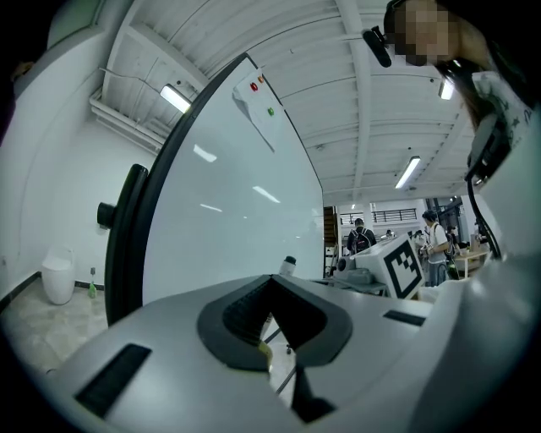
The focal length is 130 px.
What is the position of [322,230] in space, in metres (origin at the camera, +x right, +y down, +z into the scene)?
(0.423, 0.122, 0.999)

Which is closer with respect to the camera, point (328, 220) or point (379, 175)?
point (379, 175)

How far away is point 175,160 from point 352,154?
3014mm

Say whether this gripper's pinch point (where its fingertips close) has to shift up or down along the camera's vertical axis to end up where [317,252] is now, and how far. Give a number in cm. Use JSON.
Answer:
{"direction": "down", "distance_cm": 18.9}

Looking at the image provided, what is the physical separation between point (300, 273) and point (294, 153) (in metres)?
0.522

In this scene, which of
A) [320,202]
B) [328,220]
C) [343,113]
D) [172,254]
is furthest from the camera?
[328,220]

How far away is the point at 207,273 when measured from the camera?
16.4cm

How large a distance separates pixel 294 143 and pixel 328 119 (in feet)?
5.834

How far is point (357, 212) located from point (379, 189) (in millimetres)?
1131

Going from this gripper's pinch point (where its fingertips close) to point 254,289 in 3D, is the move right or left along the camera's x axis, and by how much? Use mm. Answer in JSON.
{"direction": "left", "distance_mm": 20}

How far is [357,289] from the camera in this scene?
10.9 centimetres

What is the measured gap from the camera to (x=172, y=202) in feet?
0.430

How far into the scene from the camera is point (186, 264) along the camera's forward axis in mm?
140

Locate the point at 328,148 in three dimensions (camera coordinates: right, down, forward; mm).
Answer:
(1130, -1321, 2215)

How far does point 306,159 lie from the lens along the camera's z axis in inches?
28.99

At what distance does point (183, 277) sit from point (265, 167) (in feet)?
0.964

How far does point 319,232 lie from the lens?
870 mm

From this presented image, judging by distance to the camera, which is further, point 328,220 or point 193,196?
point 328,220

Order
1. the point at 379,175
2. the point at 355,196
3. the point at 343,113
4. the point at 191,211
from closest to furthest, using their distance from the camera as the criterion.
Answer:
1. the point at 191,211
2. the point at 343,113
3. the point at 379,175
4. the point at 355,196

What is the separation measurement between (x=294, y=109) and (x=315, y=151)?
101.9cm

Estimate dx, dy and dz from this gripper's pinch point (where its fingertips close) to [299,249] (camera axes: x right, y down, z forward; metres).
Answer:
(0.108, 0.081, 0.386)

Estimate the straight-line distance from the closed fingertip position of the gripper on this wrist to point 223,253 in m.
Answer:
0.118

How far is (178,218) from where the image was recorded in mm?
138

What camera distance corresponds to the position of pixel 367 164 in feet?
7.886

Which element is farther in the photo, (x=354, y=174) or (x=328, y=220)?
(x=328, y=220)

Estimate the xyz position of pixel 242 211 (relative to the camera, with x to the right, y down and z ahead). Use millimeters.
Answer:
(-54, -7, 237)

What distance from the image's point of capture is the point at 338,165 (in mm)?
2631
